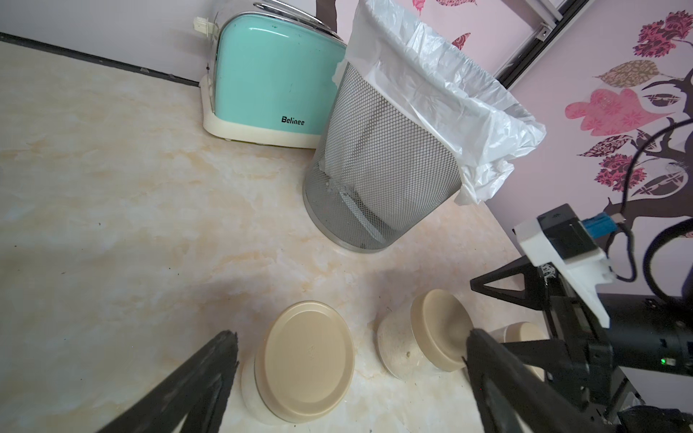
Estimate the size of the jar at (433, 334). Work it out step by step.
Physical span: about 12.7 cm
Edges: (380, 357), (470, 319)
Apparent span = sqrt((470 - 380)^2 + (357 - 319)^2) = 98 px
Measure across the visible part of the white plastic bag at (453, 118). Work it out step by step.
Physical span: about 23.2 cm
Edges: (353, 21), (509, 173)
Apparent span = sqrt((509 - 353)^2 + (173 - 21)^2) = 218 px
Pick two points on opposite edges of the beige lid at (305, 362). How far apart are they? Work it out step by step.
Physical span: about 7.9 cm
Edges: (263, 340), (349, 385)
Apparent span = sqrt((349 - 263)^2 + (385 - 340)^2) = 97 px
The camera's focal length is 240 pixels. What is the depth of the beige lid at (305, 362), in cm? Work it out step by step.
Distance = focal length * physical span / apparent span = 240 * 7.9 / 97 = 19.5 cm
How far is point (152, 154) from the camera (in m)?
0.355
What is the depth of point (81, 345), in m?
0.222
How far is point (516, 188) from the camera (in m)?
0.786
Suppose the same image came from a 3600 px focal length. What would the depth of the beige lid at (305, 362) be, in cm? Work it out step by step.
Distance = focal length * physical span / apparent span = 3600 * 7.9 / 97 = 293.2 cm
